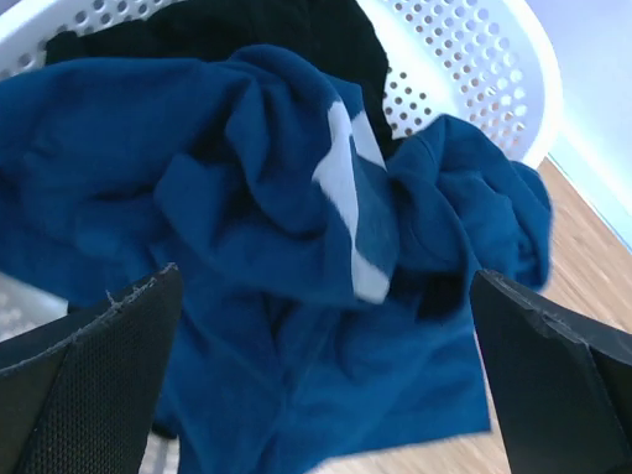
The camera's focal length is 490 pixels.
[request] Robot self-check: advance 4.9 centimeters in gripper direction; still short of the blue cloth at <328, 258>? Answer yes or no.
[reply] no
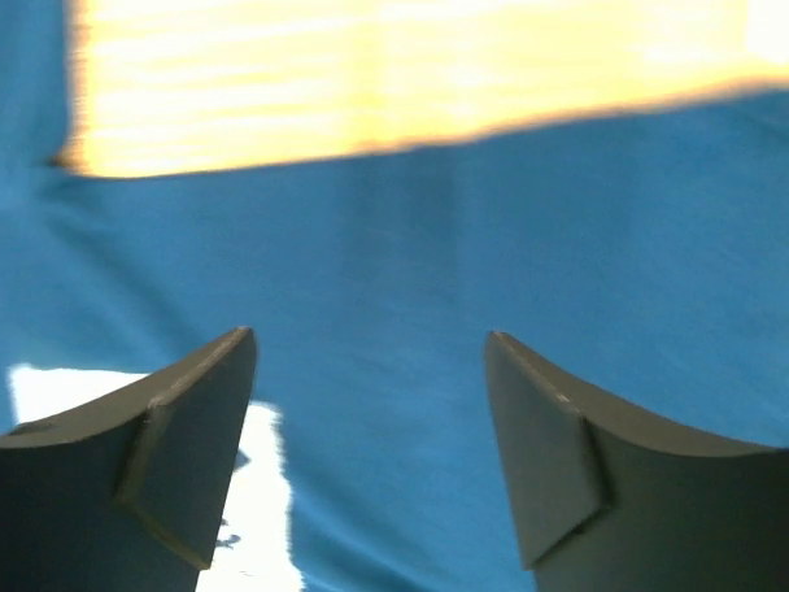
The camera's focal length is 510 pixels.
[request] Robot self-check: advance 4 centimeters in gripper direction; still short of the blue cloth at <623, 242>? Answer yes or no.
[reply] yes
